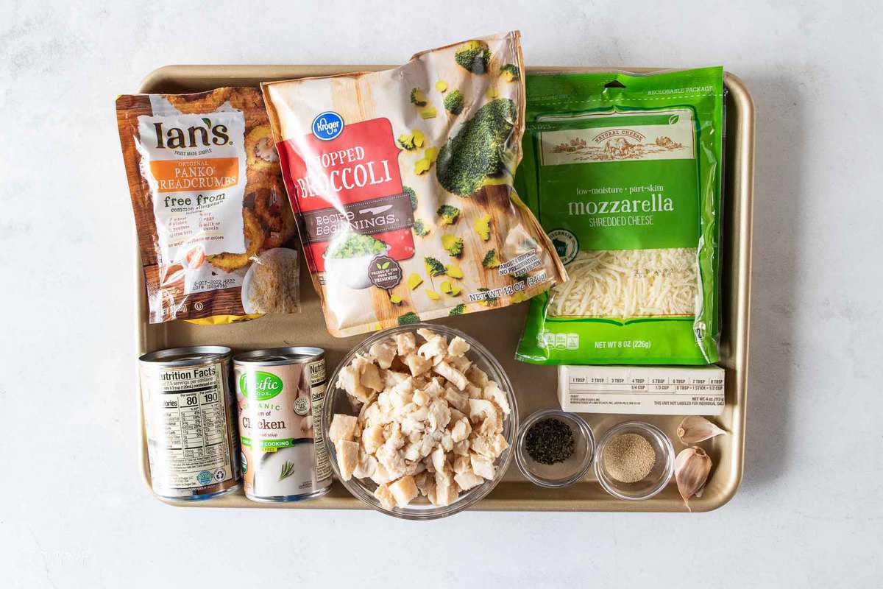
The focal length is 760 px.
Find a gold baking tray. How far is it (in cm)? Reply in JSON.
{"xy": [491, 322], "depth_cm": 56.8}
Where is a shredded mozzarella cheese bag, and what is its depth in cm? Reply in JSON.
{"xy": [627, 216], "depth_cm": 53.5}
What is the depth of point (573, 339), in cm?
54.0
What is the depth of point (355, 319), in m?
0.523
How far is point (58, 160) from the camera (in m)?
0.594
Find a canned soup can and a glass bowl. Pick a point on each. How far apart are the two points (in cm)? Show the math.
Canned soup can: pixel (282, 423), depth ≈ 52.2 cm
Glass bowl: pixel (421, 503), depth ≈ 52.1 cm
Gap in the image plane ≈ 11.0 cm
Depth gap = 52.2 - 52.1 = 0.1 cm
Total distance = sqrt(gap in the image plane^2 + depth gap^2) = sqrt(11.0^2 + 0.1^2) = 11.0 cm
